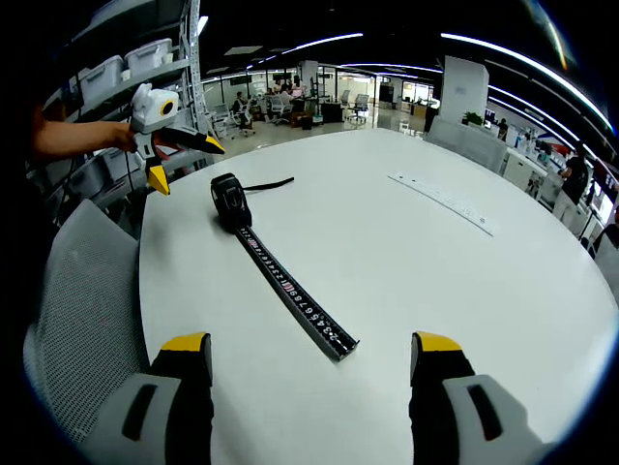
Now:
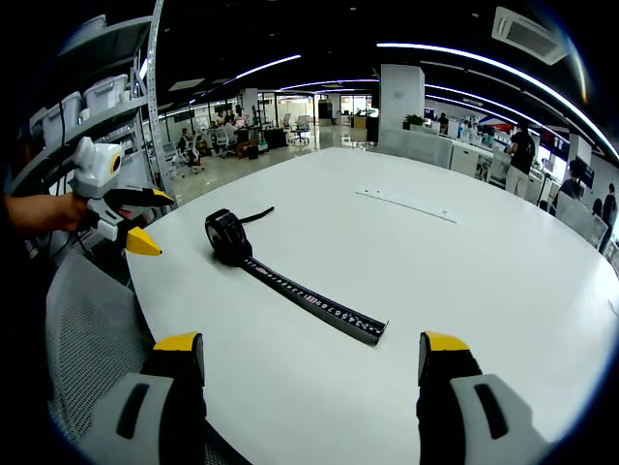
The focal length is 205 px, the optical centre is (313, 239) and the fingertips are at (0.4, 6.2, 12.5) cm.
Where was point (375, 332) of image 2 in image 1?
[341, 348]
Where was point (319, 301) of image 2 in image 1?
[295, 291]
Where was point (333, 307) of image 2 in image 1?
[306, 302]
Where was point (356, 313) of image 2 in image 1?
[329, 317]
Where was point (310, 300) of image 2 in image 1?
[286, 288]
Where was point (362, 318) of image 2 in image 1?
[333, 325]
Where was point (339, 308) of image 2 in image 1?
[313, 305]
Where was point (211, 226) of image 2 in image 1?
[213, 189]
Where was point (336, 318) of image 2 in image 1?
[303, 317]
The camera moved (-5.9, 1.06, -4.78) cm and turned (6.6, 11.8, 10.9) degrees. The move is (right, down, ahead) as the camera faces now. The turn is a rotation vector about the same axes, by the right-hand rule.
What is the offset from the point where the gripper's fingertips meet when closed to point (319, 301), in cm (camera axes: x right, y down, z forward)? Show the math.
In image 1: (295, 291)
Lens distortion: small
Without the rotation = (295, 291) rotated by (-6.6, -11.8, -10.9) degrees = (263, 326)
Parallax in x = 263 - 319 = -56 px
Pixels from centre = 263 - 313 = -50 px
Depth = (focal length * move right - pixels from centre * move ahead) / parallax = (205 * (-5.9) - (-50) * (-4.78)) / (-56) = (-1209.5 - 239) / (-56) = -1448.5 / (-56) = 25.9 cm
Right of the camera: about 0.8 cm
Down from the camera: about 8.1 cm
Offset = (right, down, depth) - fingertips = (0.8, 8.1, 25.9) - (0.4, 6.2, 12.5) = (0.4, 1.9, 13.4) cm
Would closing now pinch that exact spot? no
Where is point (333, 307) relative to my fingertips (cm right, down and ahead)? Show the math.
In image 1: (306, 302)
Lens distortion: small
Without the rotation = (306, 302) rotated by (-6.6, -11.8, -10.9) degrees = (277, 335)
Parallax in x = 277 - 333 = -56 px
Pixels from centre = 277 - 313 = -36 px
Depth = (focal length * move right - pixels from centre * move ahead) / parallax = (205 * (-5.9) - (-36) * (-4.78)) / (-56) = (-1209.5 - 172.08) / (-56) = -1381.58 / (-56) = 24.7 cm
Right of the camera: about 2.5 cm
Down from the camera: about 8.5 cm
Offset = (right, down, depth) - fingertips = (2.5, 8.5, 24.7) - (0.4, 6.2, 12.5) = (2.1, 2.3, 12.2) cm
Would closing now pinch that exact spot? no
